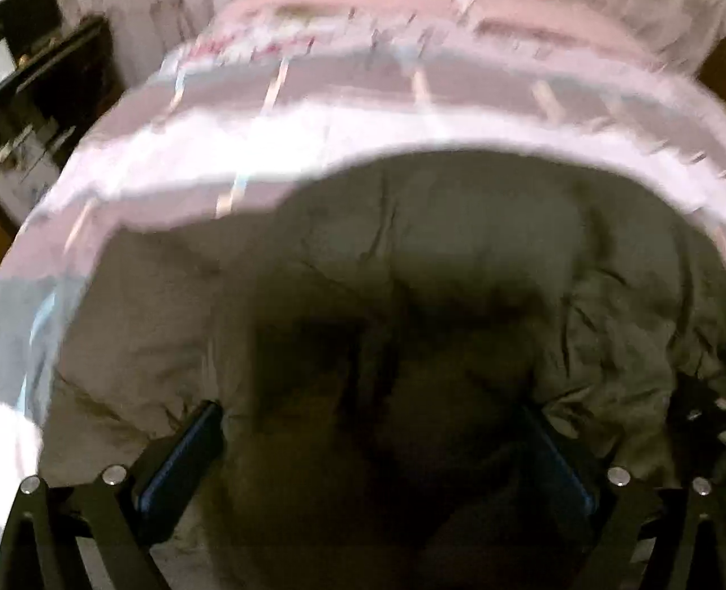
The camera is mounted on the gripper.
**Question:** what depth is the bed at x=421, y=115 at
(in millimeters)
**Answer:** 392 millimeters.

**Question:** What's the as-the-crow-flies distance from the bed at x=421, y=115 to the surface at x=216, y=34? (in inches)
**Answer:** 30.5 inches.

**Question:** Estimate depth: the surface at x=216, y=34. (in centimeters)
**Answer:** 71.5 centimeters.

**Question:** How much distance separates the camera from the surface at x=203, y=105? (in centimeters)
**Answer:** 44.5 centimeters.

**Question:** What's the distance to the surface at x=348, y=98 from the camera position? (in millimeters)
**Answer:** 418 millimeters.

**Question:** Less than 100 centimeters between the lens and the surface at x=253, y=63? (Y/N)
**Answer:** Y.

